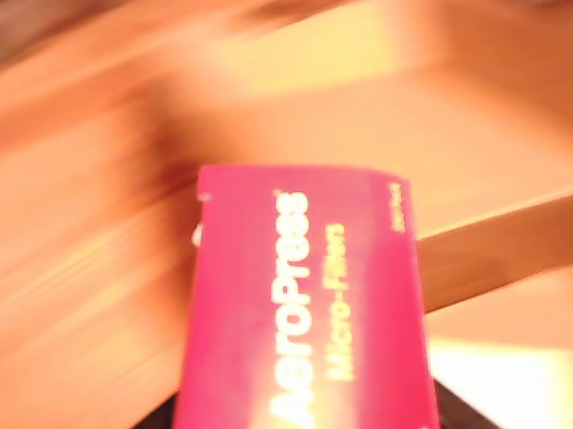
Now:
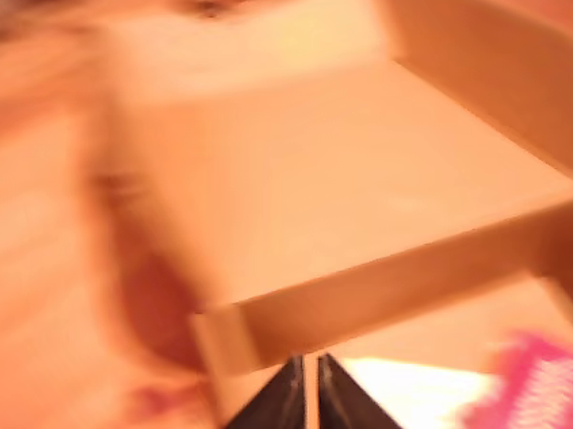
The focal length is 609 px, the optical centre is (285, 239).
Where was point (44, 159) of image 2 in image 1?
[93, 153]
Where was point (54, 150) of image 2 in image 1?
[103, 146]
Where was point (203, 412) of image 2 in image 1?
hidden
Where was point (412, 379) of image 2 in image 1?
[480, 354]
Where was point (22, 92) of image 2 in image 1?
[63, 92]
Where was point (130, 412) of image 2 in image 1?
hidden
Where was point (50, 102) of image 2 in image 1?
[93, 101]
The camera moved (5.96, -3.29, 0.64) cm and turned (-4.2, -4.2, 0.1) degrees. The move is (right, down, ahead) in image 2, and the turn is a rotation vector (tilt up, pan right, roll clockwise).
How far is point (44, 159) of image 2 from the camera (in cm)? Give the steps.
Match in image 1: (93, 153)
Lens distortion: small
Without the rotation = (93, 153) rotated by (4.2, 4.2, -0.1) degrees = (139, 109)
Parallax in x = 139 - 44 = 95 px
Pixels from centre = 139 - 285 = -146 px
Depth = (focal length * move right - pixels from centre * move ahead) / parallax = (609 * 5.96 - (-146) * 0.64) / 95 = (3629.64 - (-93.44)) / 95 = 3723.08 / 95 = 39.2 cm
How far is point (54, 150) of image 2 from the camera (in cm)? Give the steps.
Match in image 1: (103, 146)
Lens distortion: small
Without the rotation = (103, 146) rotated by (4.2, 4.2, -0.1) degrees = (148, 102)
Parallax in x = 148 - 54 = 94 px
Pixels from centre = 148 - 285 = -137 px
Depth = (focal length * move right - pixels from centre * move ahead) / parallax = (609 * 5.96 - (-137) * 0.64) / 94 = (3629.64 - (-87.68)) / 94 = 3717.32 / 94 = 39.5 cm
